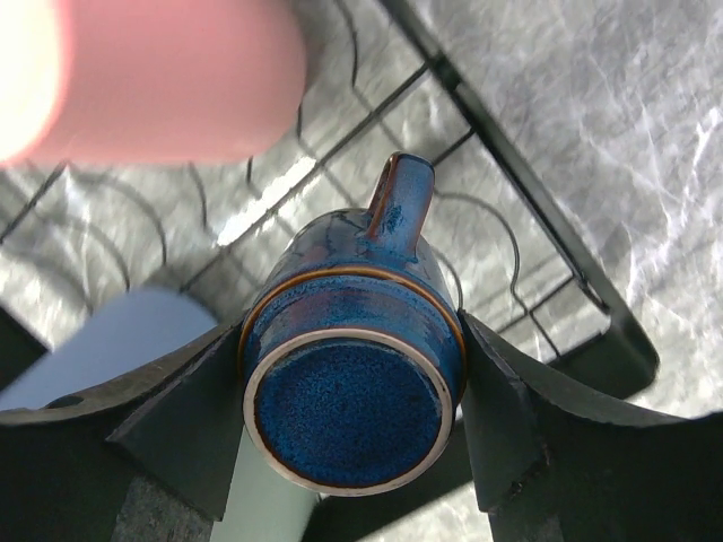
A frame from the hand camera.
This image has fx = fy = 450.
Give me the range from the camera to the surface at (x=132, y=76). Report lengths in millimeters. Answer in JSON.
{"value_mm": 102}

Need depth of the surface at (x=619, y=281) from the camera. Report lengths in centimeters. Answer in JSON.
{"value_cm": 24.4}

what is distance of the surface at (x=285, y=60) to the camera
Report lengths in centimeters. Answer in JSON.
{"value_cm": 17.4}

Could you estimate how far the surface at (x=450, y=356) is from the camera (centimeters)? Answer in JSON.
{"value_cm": 11.9}

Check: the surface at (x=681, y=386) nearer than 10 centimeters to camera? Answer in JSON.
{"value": false}

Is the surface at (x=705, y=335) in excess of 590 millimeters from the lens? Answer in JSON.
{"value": false}

